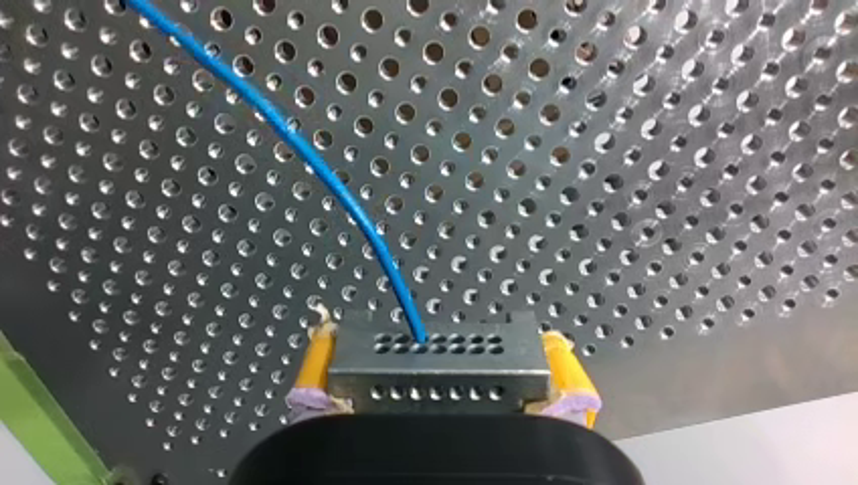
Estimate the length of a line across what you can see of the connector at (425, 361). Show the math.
Real size ≈ 4.0 cm
Edge pixels: (328, 361), (545, 361)
Size in the image = 545 - 328 = 217 px
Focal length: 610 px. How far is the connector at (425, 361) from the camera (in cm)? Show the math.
Distance = focal length * real size / size in the image = 610 * 4.0 / 217 = 11.2 cm
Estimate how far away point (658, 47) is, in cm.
25.1
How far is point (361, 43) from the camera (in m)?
0.257
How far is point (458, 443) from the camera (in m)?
0.085
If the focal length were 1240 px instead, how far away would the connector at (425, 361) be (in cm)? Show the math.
Distance = focal length * real size / size in the image = 1240 * 4.0 / 217 = 22.9 cm
